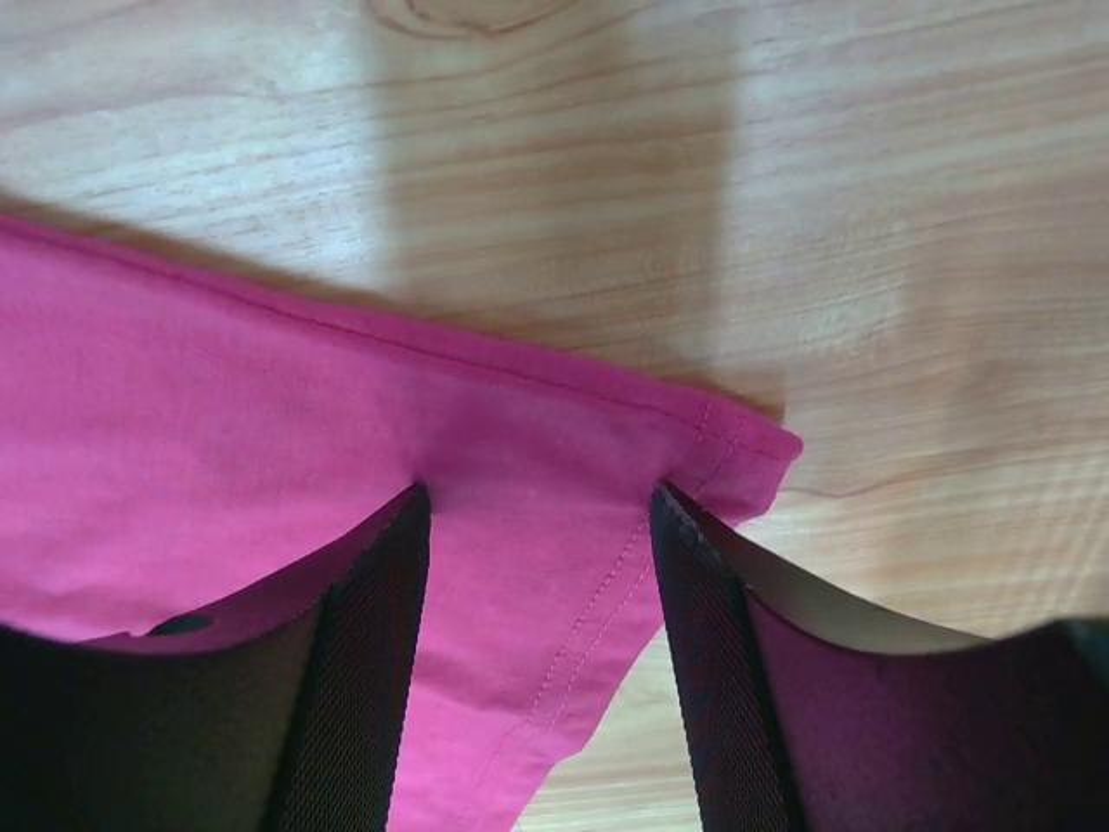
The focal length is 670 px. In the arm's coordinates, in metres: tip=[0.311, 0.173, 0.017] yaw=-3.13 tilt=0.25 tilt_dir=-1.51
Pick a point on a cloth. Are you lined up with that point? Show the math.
Cloth: at (201, 425)
Going straight down, the gripper lands at: (542, 500)
Error right in the picture ≈ -0.069 m
Error up in the picture ≈ 0.023 m
Picture right, in the arm's axes = (cos(yaw), sin(yaw)) = (cos(-3.13), sin(-3.13)) = (-1.000, -0.012)
Picture up, in the arm's axes = (-sin(yaw), cos(yaw)) = (0.012, -1.000)
Move = error right × picture right + error up × picture up = -0.069 × (-1.000, -0.012) + 0.023 × (0.012, -1.000) = (0.069, -0.022) m
New position = tip + move = (0.311, 0.173) + (0.069, -0.022) = (0.380, 0.151) m
Length of the move = √(0.069² + (-0.022)²) = 0.072 m
Lined up (within 0.02 m)? 0.072 ≥ 0.02, so no
